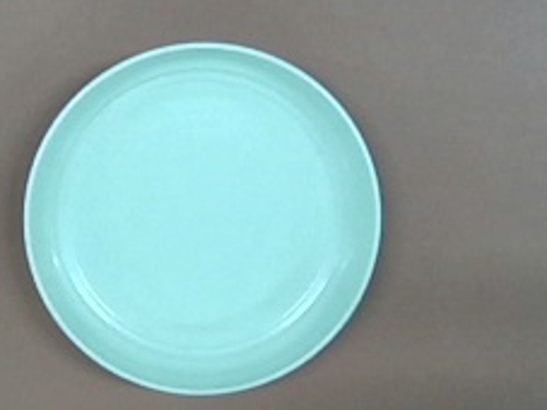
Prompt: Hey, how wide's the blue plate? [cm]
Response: approx. 19.8 centimetres

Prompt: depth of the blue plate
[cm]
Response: approx. 53.7 centimetres

